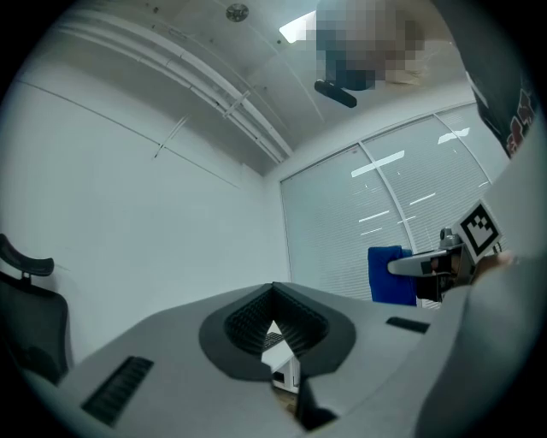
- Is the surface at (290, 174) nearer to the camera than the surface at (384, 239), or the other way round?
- The surface at (384, 239) is nearer the lens.
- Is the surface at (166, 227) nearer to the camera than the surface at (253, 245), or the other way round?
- The surface at (166, 227) is nearer the lens.
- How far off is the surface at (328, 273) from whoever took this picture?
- The surface at (328, 273) sits about 104 centimetres away.
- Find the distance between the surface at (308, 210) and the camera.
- I'd estimate 137 centimetres.
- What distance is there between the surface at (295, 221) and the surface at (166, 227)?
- ~119 centimetres
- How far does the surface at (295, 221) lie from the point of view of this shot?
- It's roughly 142 centimetres from the lens.
